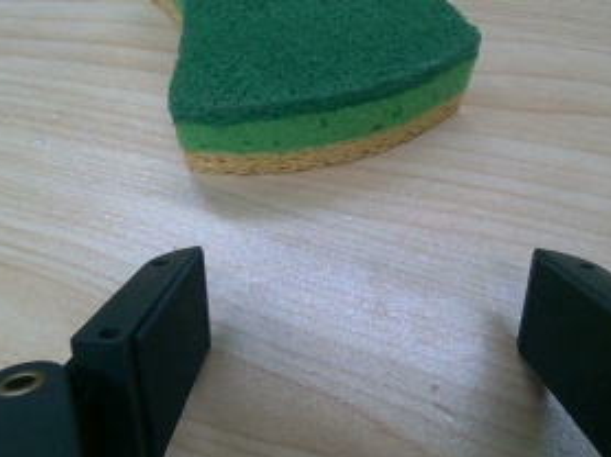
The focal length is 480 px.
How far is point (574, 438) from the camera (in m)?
0.100
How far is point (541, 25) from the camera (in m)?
0.161
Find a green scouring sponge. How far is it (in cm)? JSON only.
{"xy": [317, 82], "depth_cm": 11.1}
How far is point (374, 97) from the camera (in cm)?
11.5
